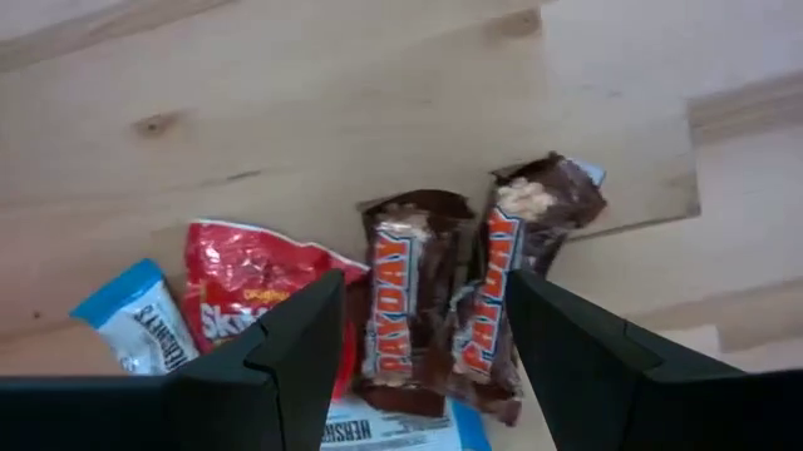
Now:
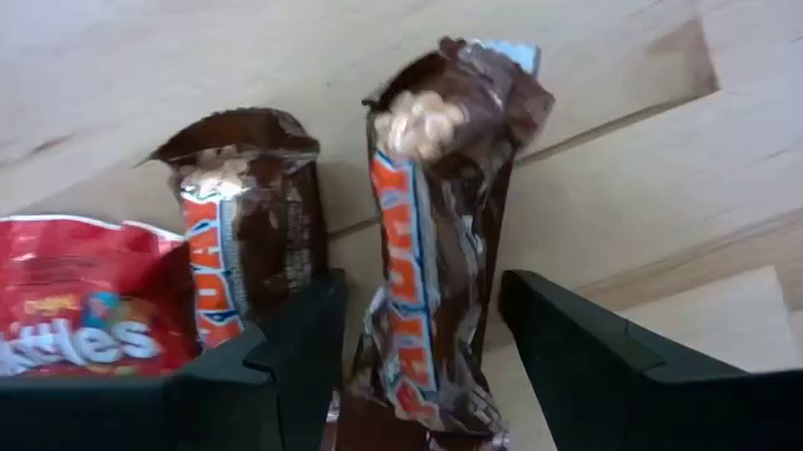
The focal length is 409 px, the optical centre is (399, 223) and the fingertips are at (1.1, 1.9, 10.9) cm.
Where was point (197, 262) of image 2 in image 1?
[386, 280]
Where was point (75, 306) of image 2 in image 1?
[284, 300]
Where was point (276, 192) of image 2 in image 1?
[446, 242]
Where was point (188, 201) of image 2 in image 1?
[384, 238]
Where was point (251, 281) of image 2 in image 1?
[420, 296]
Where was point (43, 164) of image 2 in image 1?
[239, 187]
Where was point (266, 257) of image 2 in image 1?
[429, 282]
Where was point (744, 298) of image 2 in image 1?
[695, 341]
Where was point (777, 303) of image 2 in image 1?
[714, 347]
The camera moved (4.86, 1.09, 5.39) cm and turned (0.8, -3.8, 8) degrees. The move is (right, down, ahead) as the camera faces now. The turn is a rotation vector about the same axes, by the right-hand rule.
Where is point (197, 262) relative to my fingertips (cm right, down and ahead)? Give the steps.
In image 1: (386, 280)
Lens distortion: small
With the camera's turn undone = (386, 280) rotated by (-0.8, 3.8, -8) degrees = (422, 285)
Parallax in x = 422 - 197 = 225 px
Pixels from centre = 422 - 399 = 23 px
Depth = (focal length * move right - pixels from centre * move ahead) / parallax = (409 * 4.86 - 23 * 5.39) / 225 = (1987.74 - 123.97) / 225 = 1863.77 / 225 = 8.3 cm
Right of the camera = (x - centre x) * depth / focal length = (197 - 399) * 8.3 / 409 = -4.1 cm
Down from the camera = (y - centre y) * depth / focal length = (262 - 223) * 8.3 / 409 = 0.8 cm
From the fingertips = (right, down, depth) - fingertips = (-4.1, 0.8, 8.3) - (1.1, 1.9, 10.9) = (-5.2, -1.1, -2.6) cm
Is that point where the fingertips would close? no
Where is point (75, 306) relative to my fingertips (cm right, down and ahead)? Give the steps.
In image 1: (284, 300)
Lens distortion: small
With the camera's turn undone = (284, 300) rotated by (-0.8, 3.8, -8) degrees = (324, 318)
Parallax in x = 324 - 75 = 249 px
Pixels from centre = 324 - 399 = -75 px
Depth = (focal length * move right - pixels from centre * move ahead) / parallax = (409 * 4.86 - (-75) * 5.39) / 249 = (1987.74 - (-404.25)) / 249 = 2391.99 / 249 = 9.6 cm
Right of the camera = (x - centre x) * depth / focal length = (75 - 399) * 9.6 / 409 = -7.6 cm
Down from the camera = (y - centre y) * depth / focal length = (306 - 223) * 9.6 / 409 = 1.9 cm
From the fingertips = (right, down, depth) - fingertips = (-7.6, 1.9, 9.6) - (1.1, 1.9, 10.9) = (-8.7, 0.0, -1.3) cm
Is that point where the fingertips would close? no
